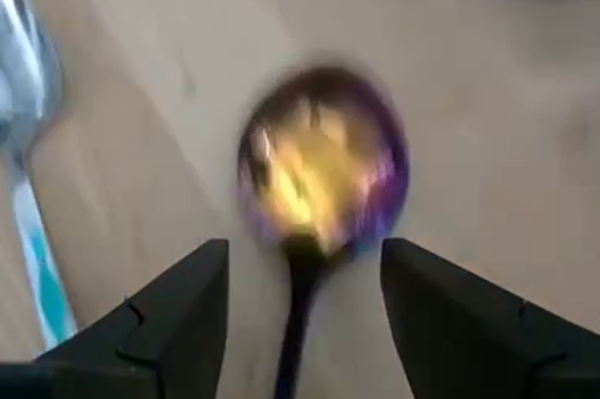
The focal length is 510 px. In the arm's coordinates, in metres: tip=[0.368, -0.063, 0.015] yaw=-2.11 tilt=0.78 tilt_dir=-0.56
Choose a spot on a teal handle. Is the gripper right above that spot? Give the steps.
Teal handle: pixel (43, 263)
Going straight down, the gripper lands at: (299, 267)
Error right in the picture ≈ -0.059 m
Error up in the picture ≈ 0.001 m
Picture right, in the arm's axes = (cos(yaw), sin(yaw)) = (cos(-2.11), sin(-2.11)) = (-0.513, -0.858)
Picture up, in the arm's axes = (-sin(yaw), cos(yaw)) = (0.858, -0.513)
Move = error right × picture right + error up × picture up = -0.059 × (-0.513, -0.858) + 0.001 × (0.858, -0.513) = (0.031, 0.050) m
New position = tip + move = (0.368, -0.063) + (0.031, 0.050) = (0.399, -0.013) m
Distance to move = √(0.031² + 0.050²) = 0.059 m
Lined up (within 0.02 m)? 0.059 ≥ 0.02, so no
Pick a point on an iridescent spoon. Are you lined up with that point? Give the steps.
Iridescent spoon: pixel (323, 183)
Going straight down, the gripper lands at: (299, 267)
Error right in the picture ≈ 0.006 m
Error up in the picture ≈ 0.019 m
Picture right, in the arm's axes = (cos(yaw), sin(yaw)) = (cos(-2.11), sin(-2.11)) = (-0.513, -0.858)
Picture up, in the arm's axes = (-sin(yaw), cos(yaw)) = (0.858, -0.513)
Move = error right × picture right + error up × picture up = 0.006 × (-0.513, -0.858) + 0.019 × (0.858, -0.513) = (0.013, -0.015) m
New position = tip + move = (0.368, -0.063) + (0.013, -0.015) = (0.381, -0.078) m
Distance to move = √(0.013² + (-0.015)²) = 0.01985 m
Lined up (within 0.02 m)? 0.01985 < 0.02, so yes
